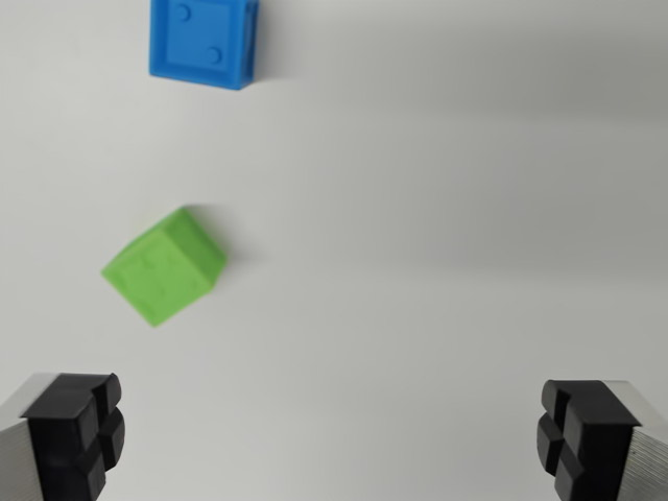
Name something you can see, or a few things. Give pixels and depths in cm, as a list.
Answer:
- green cube (164, 265): 35.8 cm
- blue cube (204, 41): 30.9 cm
- bench (449, 240): 40.7 cm

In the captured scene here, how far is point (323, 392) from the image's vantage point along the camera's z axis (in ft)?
1.499

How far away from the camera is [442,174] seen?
15.30 inches

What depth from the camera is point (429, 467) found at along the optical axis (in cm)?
48.6

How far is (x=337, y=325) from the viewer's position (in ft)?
1.421

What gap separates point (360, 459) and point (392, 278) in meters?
0.182

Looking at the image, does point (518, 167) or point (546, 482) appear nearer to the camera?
point (518, 167)

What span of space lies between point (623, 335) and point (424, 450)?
197 millimetres

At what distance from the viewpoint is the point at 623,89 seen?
36.8 cm

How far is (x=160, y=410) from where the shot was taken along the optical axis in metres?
0.461

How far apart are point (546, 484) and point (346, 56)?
41.8 centimetres

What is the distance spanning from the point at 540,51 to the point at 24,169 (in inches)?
14.62

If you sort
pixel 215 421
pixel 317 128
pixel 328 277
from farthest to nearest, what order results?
pixel 215 421
pixel 328 277
pixel 317 128

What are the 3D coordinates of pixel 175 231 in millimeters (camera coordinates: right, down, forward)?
(-114, -14, 363)

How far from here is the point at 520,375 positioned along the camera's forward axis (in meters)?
0.452

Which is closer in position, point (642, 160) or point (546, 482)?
point (642, 160)

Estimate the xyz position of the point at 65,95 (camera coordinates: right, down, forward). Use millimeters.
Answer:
(-191, -108, 367)

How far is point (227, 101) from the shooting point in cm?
36.9
